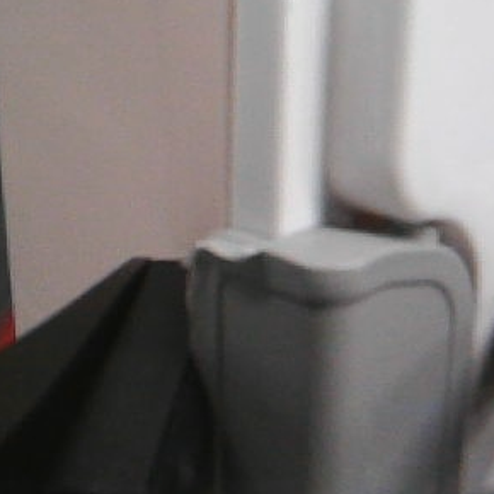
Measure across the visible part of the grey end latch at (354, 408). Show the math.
Actual size: about 3.0 cm
Edges: (212, 406), (462, 410)
Apparent size = sqrt((462 - 212)^2 + (410 - 406)^2) = 250 px
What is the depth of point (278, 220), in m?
0.097
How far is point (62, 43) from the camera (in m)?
0.115
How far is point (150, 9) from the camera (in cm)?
10.2
